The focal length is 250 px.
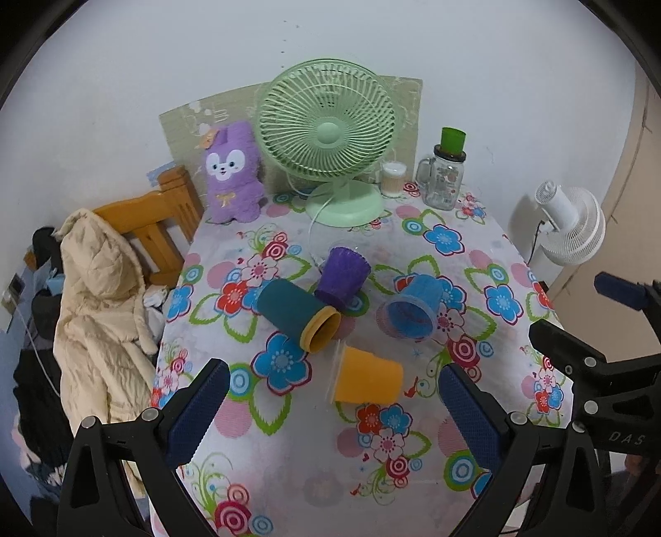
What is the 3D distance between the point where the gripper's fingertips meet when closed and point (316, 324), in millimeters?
173

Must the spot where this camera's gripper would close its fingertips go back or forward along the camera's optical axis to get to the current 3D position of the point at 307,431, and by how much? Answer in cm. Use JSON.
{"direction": "forward", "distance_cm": 14.2}

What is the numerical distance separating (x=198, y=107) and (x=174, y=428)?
0.60 meters

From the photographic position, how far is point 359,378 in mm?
254

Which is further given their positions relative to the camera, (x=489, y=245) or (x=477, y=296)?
(x=489, y=245)

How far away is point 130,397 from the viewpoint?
31.9 cm

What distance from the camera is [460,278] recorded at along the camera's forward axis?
403 millimetres

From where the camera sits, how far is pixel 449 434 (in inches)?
9.95

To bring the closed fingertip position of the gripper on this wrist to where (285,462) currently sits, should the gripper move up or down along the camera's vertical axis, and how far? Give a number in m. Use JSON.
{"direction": "down", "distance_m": 0.174}

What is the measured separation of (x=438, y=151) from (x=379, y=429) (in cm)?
50.8

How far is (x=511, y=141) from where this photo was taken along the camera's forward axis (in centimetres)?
51.0

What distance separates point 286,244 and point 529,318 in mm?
470

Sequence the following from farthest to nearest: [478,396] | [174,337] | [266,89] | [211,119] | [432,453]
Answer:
[211,119]
[174,337]
[266,89]
[432,453]
[478,396]

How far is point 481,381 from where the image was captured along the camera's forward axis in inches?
11.41

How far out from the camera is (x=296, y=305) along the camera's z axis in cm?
32.2

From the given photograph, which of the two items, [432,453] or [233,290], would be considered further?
[233,290]

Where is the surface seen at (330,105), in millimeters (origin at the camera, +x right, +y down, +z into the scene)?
(-3, -247, 280)

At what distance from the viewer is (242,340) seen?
354 millimetres

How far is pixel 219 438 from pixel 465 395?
0.31m

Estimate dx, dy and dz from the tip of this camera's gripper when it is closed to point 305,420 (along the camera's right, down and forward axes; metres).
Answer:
(-0.033, 0.129, 0.150)

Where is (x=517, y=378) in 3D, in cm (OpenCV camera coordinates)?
(27.1, 13.4, 28.2)

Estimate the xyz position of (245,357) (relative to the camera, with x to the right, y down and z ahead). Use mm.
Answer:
(-124, 100, 337)

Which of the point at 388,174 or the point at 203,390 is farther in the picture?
the point at 388,174

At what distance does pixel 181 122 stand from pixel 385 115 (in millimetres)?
445

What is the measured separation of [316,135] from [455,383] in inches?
13.59

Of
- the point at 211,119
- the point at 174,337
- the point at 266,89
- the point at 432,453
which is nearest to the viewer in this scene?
the point at 432,453

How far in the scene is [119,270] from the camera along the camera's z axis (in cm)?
49.2
